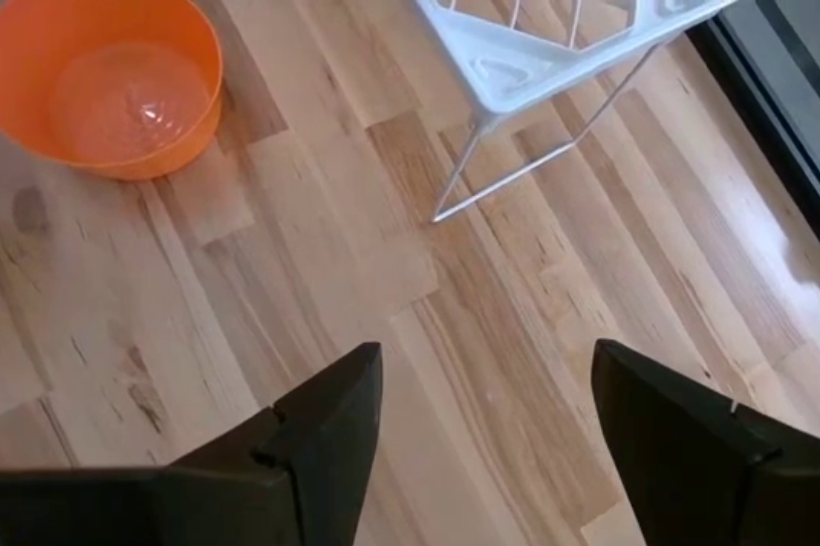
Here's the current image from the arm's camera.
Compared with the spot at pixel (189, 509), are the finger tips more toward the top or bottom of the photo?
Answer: top
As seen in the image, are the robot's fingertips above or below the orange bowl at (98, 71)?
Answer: below
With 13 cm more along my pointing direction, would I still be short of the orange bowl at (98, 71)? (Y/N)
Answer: Y
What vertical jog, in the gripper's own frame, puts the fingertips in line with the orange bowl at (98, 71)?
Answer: 6.8 cm up
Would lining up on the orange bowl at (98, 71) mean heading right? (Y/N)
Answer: N
